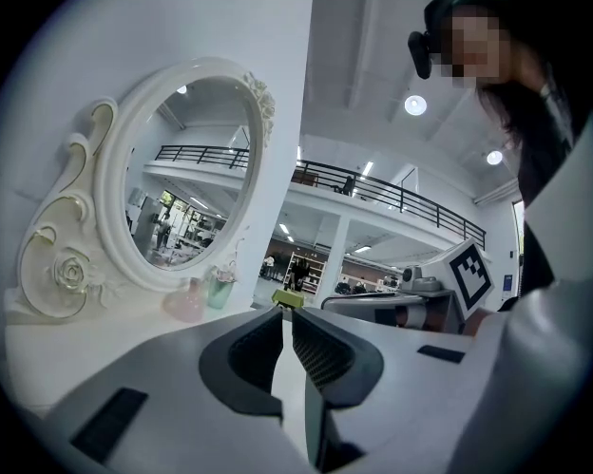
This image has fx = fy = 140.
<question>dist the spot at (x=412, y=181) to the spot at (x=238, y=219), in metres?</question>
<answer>5.325</answer>
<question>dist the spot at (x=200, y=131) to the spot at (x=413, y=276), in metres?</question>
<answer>6.222</answer>
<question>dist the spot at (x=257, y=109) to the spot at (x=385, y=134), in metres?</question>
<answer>4.894</answer>
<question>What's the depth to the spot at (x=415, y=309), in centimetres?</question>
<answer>11.0</answer>
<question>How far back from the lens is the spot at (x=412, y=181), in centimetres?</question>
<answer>369.3</answer>
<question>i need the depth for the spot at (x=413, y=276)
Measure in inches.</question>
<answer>5.8</answer>
